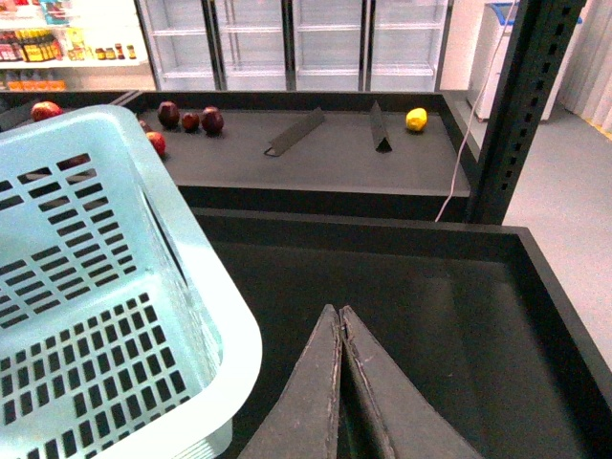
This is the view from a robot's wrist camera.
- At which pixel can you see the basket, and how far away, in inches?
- (116, 288), 15.8 inches
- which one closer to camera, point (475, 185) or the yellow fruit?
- Point (475, 185)
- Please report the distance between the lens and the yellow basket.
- No yellow basket in view
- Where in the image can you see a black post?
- (516, 106)
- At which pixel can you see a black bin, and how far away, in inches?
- (430, 316), 25.1 inches
